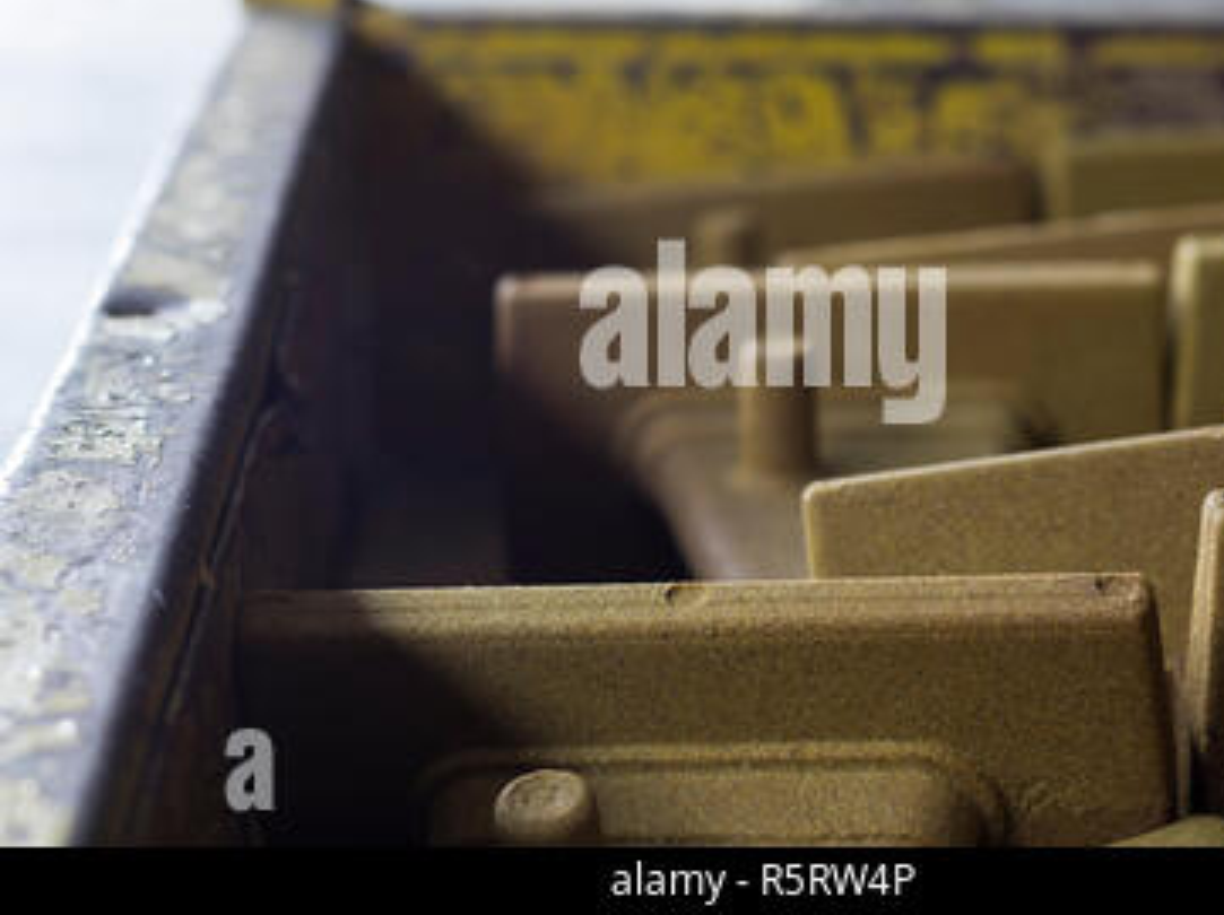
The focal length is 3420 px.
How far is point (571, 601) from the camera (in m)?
1.532
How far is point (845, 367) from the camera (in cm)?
209.7
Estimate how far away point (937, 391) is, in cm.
211.4
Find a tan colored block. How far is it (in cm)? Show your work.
Position in the image: (723, 706)
Endpoints: (249, 699), (1164, 713)
Size in pixels = √((1164 - 249)² + (713 - 699)²) = 915 px
Real size ≈ 41.0 cm
Distance from the camera = focal length × real size / size in pixels = 3420 × 41.0 / 915 = 153.2 cm
